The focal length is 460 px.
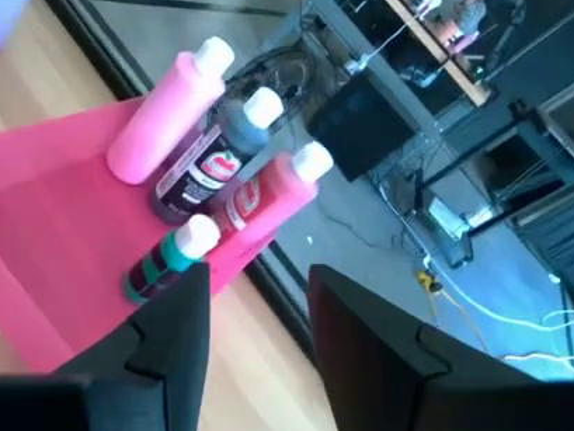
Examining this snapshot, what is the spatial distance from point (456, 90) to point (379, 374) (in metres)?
3.091

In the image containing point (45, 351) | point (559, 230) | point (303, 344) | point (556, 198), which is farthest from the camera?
point (559, 230)

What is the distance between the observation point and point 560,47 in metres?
3.300

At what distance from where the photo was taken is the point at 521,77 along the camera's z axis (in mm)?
3392

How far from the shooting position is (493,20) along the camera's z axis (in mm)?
3130

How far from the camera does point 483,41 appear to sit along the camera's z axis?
3.120 m

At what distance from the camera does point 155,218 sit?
43.9cm

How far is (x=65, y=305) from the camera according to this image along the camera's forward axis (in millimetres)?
326

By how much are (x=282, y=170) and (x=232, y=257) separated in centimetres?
10.3

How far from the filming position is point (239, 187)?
43.7 cm

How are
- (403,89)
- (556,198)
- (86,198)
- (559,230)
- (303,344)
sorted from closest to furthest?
(86,198)
(303,344)
(403,89)
(556,198)
(559,230)

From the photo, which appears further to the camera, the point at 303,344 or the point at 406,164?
the point at 406,164

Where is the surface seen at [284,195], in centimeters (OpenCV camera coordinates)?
(-0.4, -1.7, 38.5)

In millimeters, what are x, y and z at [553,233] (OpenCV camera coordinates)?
(2490, 169, 4701)

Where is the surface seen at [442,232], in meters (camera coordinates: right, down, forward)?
(1.016, 0.110, 3.208)

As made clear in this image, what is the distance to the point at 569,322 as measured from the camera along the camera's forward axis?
423.6 centimetres

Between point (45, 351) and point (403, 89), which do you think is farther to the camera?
point (403, 89)

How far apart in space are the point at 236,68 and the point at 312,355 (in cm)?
256.7

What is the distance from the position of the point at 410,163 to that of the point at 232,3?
1751mm

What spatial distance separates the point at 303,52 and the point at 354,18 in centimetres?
41.4

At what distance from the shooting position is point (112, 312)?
1.156 ft

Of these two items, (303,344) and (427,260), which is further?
(427,260)

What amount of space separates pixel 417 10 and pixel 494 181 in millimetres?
1536
